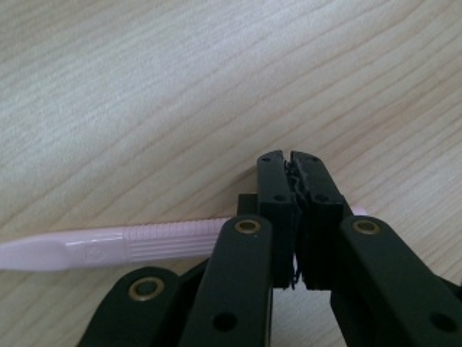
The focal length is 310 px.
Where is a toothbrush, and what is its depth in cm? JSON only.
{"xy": [58, 250], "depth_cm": 10.3}
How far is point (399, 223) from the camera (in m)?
0.125
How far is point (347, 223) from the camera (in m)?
0.074
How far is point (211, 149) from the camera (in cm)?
10.9
